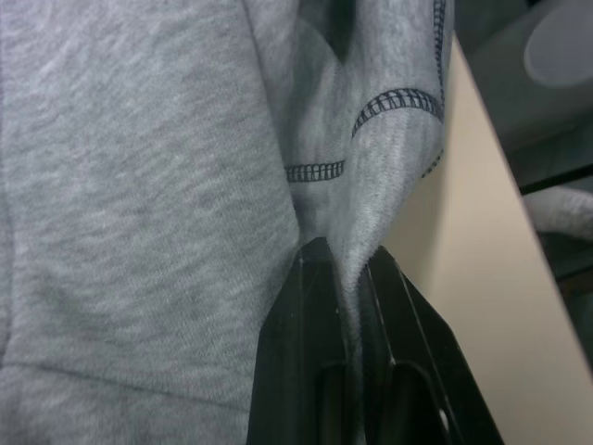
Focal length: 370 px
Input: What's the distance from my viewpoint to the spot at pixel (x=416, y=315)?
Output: 6.6 centimetres
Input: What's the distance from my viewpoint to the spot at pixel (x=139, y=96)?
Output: 8.6 centimetres
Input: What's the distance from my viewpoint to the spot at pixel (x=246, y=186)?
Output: 8.6 centimetres
